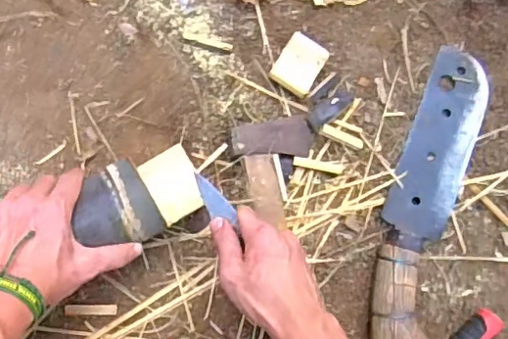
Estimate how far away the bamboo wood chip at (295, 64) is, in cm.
59.2
